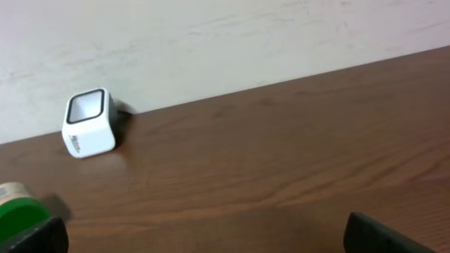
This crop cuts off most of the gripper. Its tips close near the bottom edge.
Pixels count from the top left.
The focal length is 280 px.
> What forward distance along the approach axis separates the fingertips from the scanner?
about 37.3 centimeters
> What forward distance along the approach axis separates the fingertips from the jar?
about 17.1 centimeters
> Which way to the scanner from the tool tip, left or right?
left
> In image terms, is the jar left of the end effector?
yes
